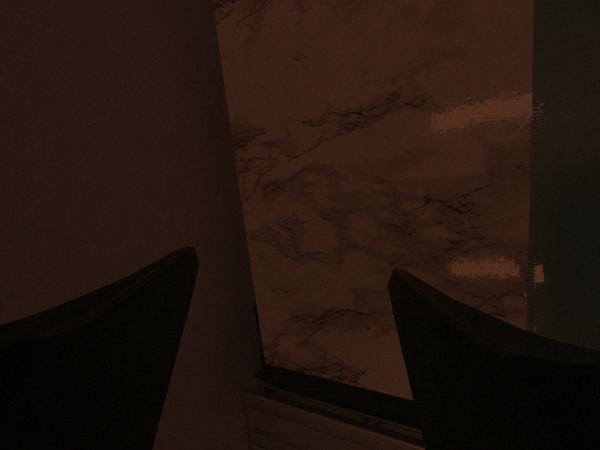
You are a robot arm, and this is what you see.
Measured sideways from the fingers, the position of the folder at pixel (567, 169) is 15.6 cm right.
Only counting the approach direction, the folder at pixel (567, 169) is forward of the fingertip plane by 7.6 cm.
